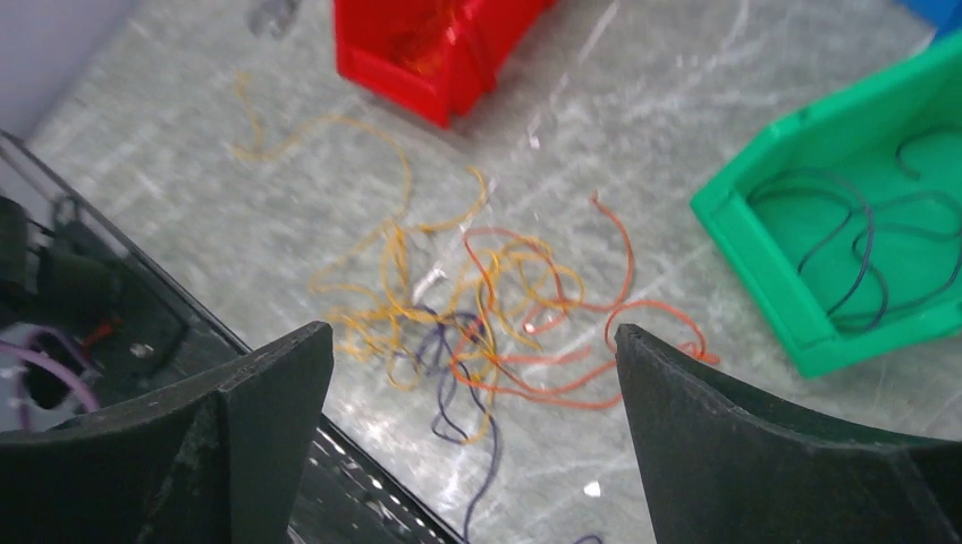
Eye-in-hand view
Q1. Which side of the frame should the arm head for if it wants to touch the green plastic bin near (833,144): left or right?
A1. right

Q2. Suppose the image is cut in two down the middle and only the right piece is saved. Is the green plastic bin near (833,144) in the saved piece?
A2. yes

